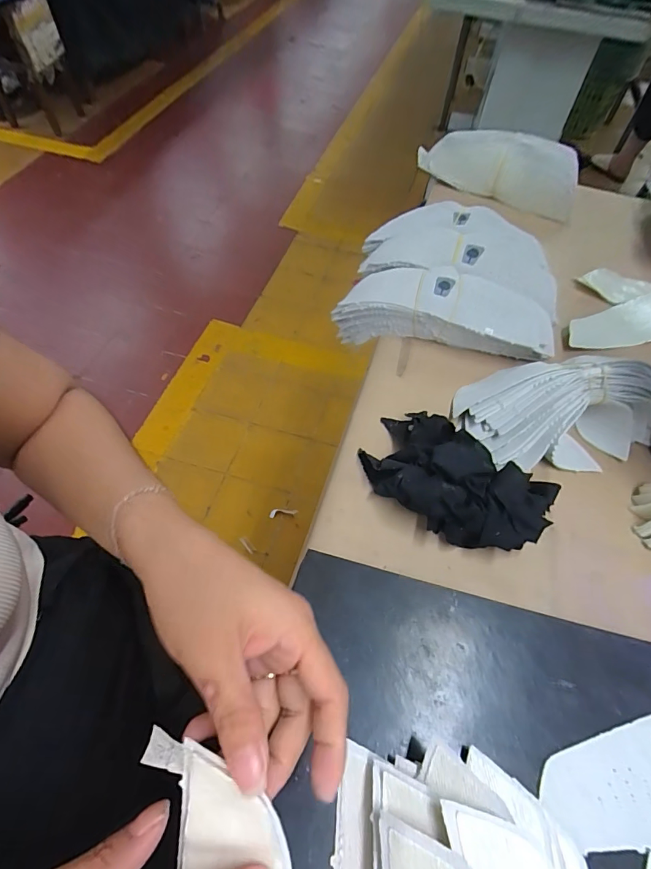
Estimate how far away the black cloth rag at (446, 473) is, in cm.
33.1
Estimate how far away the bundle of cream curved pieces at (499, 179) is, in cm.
56.5
